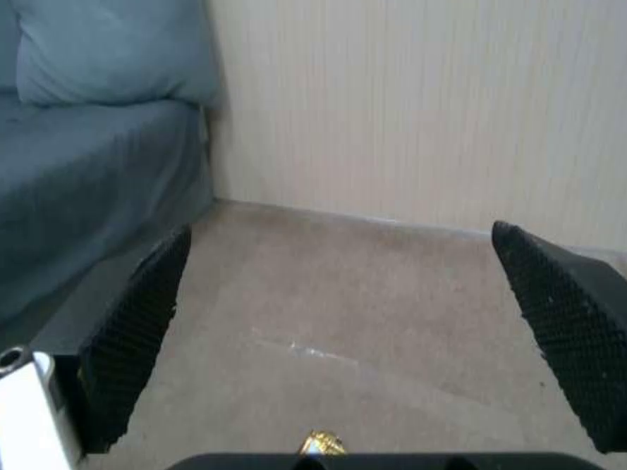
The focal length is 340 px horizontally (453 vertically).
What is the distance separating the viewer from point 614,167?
78.0 centimetres

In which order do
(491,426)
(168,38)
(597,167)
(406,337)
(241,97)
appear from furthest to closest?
(241,97) → (168,38) → (597,167) → (406,337) → (491,426)

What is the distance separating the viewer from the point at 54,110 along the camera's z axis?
3.170 feet

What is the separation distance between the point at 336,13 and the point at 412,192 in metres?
0.411

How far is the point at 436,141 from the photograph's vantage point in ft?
2.937

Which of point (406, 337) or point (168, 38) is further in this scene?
point (168, 38)

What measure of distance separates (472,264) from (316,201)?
18.46 inches

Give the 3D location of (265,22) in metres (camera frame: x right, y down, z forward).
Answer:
(-0.132, -0.439, 0.939)

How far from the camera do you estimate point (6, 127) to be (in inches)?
33.45

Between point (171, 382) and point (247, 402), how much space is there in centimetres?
16.4

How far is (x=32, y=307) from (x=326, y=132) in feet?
2.432

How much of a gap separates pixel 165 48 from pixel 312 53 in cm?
39.8

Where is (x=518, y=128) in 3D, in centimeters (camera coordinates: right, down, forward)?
(49.1, -19.1, 81.8)

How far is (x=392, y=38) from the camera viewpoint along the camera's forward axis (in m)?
0.842

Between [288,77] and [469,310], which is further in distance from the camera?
[288,77]

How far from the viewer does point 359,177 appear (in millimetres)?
1008

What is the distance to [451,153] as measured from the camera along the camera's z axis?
89.3 cm

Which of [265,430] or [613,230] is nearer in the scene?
[265,430]

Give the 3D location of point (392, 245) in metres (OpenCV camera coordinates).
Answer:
(0.217, 0.021, 0.946)

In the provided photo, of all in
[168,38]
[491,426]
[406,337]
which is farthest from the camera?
[168,38]

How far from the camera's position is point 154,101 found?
0.960 meters

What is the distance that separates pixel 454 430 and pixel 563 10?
675 millimetres

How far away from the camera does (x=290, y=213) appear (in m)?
1.115
